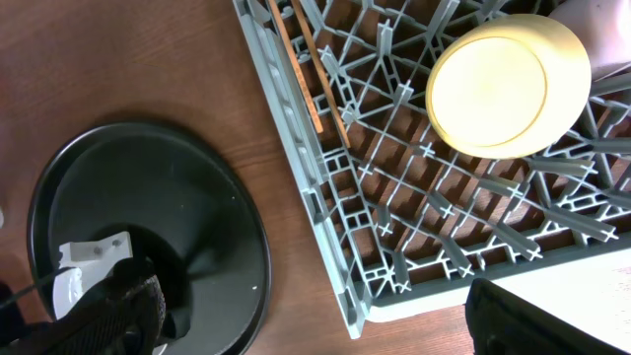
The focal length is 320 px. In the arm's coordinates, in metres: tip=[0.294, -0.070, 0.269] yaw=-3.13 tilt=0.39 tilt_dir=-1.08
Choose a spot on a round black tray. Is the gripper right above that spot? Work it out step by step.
Round black tray: pixel (136, 178)
Spot straight below the gripper: (358, 188)
Gap right in the picture ≈ -0.294 m
Gap up in the picture ≈ 0.003 m
Picture right, in the arm's axes = (cos(yaw), sin(yaw)) = (cos(-3.13), sin(-3.13)) = (-1.000, -0.012)
Picture up, in the arm's axes = (-sin(yaw), cos(yaw)) = (0.012, -1.000)
Move = gap right * picture right + gap up * picture up = -0.294 * (-1.000, -0.012) + 0.003 * (0.012, -1.000) = (0.294, 0.001) m
Target = tip + move = (0.294, -0.070) + (0.294, 0.001) = (0.588, -0.069) m
Distance to move = sqrt(0.294^2 + 0.001^2) = 0.294 m
Lined up (within 0.02 m)? 0.294 >= 0.02, so no
